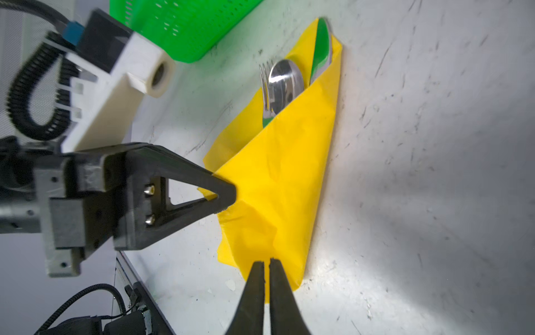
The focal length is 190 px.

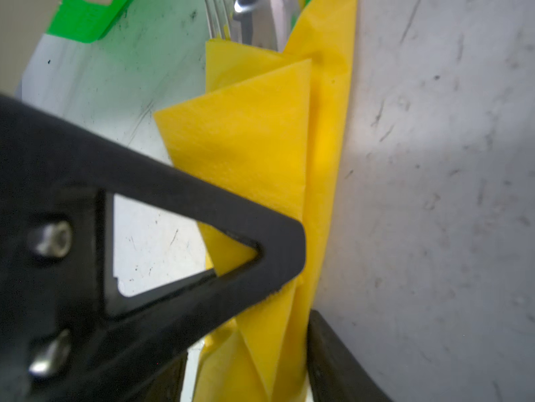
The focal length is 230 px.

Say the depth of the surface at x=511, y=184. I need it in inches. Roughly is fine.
3 inches
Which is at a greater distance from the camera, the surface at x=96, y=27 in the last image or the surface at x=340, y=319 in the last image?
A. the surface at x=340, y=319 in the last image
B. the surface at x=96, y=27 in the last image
B
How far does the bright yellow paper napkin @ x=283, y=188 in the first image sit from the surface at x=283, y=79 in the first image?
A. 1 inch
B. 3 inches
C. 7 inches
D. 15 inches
B
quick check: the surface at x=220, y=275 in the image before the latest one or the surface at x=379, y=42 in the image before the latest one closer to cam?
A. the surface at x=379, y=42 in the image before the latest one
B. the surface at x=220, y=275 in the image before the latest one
A
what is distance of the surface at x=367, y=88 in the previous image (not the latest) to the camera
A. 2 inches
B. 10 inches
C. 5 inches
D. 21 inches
C
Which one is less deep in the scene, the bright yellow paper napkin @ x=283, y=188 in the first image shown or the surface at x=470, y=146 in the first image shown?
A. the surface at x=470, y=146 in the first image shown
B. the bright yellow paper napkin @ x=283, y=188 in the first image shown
A
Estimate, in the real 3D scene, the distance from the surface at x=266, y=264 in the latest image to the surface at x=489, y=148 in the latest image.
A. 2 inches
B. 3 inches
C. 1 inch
B
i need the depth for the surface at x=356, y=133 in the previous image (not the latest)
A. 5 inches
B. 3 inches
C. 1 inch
A
